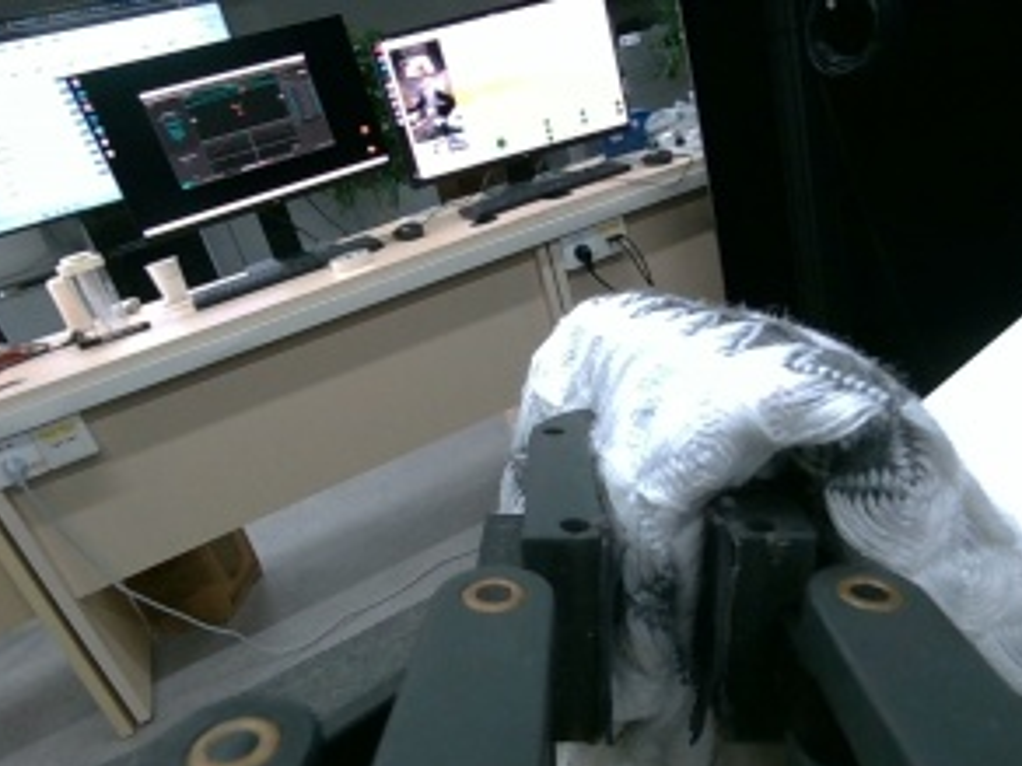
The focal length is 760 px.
What's the physical length of the monitor seen at x=232, y=124?
Answer:
Probably 0.610 m.
What's the camera depth reading for the cloth?
Answer:
It's 0.083 m away.
